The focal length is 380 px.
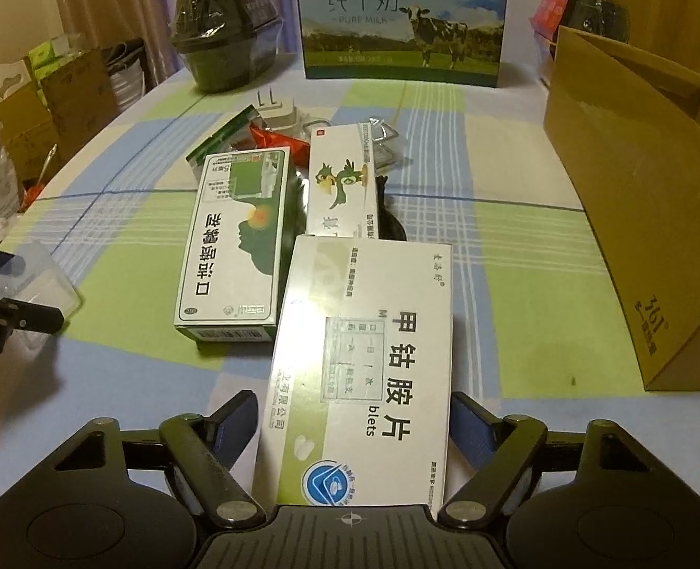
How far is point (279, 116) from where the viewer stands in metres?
0.358

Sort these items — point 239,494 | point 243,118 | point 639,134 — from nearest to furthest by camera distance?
point 239,494, point 639,134, point 243,118

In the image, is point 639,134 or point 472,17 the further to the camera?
point 472,17

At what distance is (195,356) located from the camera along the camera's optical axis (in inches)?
8.03

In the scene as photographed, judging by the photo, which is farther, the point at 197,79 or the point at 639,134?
the point at 197,79

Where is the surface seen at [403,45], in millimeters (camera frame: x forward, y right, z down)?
(452, 71, -321)

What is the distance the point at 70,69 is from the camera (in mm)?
832

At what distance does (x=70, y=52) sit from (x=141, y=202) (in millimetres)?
1222

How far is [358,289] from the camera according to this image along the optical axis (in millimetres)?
163

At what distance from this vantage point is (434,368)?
0.145 m

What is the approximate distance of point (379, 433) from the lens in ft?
0.446

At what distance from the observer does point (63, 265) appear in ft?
0.882

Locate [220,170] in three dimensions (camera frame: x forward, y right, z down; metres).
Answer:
(0.222, -0.078, -0.070)

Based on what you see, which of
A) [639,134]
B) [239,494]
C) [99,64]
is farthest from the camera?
[99,64]

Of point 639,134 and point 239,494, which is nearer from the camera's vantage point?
point 239,494

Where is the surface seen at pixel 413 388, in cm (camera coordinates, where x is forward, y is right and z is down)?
(14.3, 2.4, 3.9)

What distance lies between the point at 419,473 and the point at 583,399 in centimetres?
10.8

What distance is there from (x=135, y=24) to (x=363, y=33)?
137.8 centimetres

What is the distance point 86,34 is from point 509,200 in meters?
1.968

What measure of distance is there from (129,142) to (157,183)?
0.487 ft

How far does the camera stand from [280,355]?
0.502ft

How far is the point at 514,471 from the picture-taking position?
67 mm

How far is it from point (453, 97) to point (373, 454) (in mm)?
450
